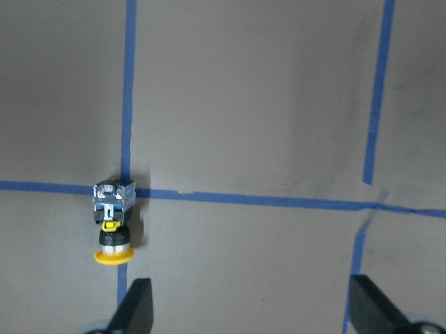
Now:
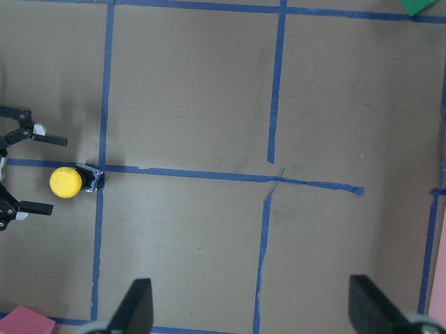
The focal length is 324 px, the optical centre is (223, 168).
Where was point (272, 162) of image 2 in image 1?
[369, 183]
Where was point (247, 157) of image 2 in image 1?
[333, 176]
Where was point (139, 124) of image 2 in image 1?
[177, 130]
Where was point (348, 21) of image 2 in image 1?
out of view
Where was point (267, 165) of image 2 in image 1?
[362, 187]
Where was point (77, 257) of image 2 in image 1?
[95, 313]
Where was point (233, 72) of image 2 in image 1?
[318, 51]
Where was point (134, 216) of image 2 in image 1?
[173, 258]
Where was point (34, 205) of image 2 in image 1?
moved
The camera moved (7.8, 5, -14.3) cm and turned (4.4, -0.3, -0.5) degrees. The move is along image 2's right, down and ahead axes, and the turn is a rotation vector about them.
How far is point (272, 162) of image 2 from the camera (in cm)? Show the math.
Same point in image 1: (369, 183)
Lens distortion: small
Corrected for the turn = (369, 183) rotated by (-4.4, 0.3, 0.5) degrees = (372, 209)
Parallax in x = 372 − 272 = 100 px
Pixels from centre = 372 − 223 = 149 px
Depth = (focal length × move right − pixels from centre × move ahead) ÷ parallax = (324 × 7.8 − 149 × (-14.3)) ÷ 100 = (2527.2 − (-2130.7)) ÷ 100 = 4657.9 ÷ 100 = 46.6 cm
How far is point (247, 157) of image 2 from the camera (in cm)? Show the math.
Same point in image 1: (333, 176)
Lens distortion: small
Corrected for the turn = (333, 176) rotated by (-4.4, 0.3, 0.5) degrees = (335, 202)
Parallax in x = 335 − 247 = 88 px
Pixels from centre = 335 − 223 = 112 px
Depth = (focal length × move right − pixels from centre × move ahead) ÷ parallax = (324 × 7.8 − 112 × (-14.3)) ÷ 88 = (2527.2 − (-1601.6)) ÷ 88 = 4128.8 ÷ 88 = 46.9 cm
